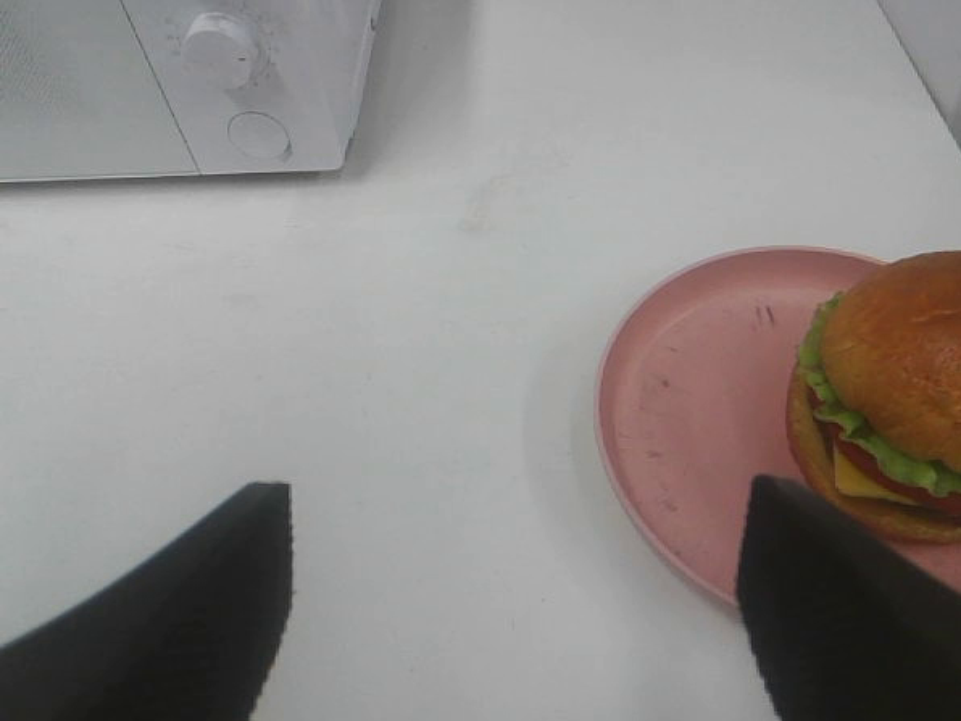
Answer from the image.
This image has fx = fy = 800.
Operator: Suppose the burger at (919, 392) stays put and the gripper edges left from the camera's view. Does the gap between them shrink?
Robot: no
Operator: Should a centred tool travel towards or away from the left side of the frame to grab the burger at (919, 392)?
Robot: away from
Operator: Which side border of the image, right or left, has more space between it and the round pink plate at (694, 410)?
Robot: left
